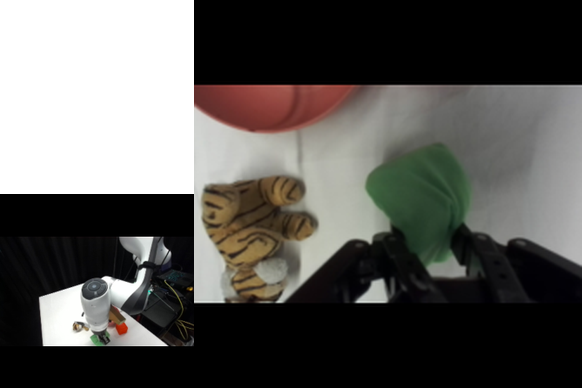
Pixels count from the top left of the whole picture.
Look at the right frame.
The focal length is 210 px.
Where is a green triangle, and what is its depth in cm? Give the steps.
Location: (423, 203)
Edges: (397, 158), (454, 230)
Apparent size = √((454 − 397)² + (230 − 158)²) = 92 px
Real size ≈ 6.4 cm
Distance from the camera = focal length × real size ÷ apparent size = 210 × 6.4 ÷ 92 = 14.6 cm
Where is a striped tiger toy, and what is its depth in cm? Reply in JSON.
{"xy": [255, 227], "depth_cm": 18.2}
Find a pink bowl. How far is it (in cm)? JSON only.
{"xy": [267, 106], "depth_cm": 18.6}
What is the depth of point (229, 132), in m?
0.219
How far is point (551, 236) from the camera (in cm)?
20.6
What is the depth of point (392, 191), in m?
0.143
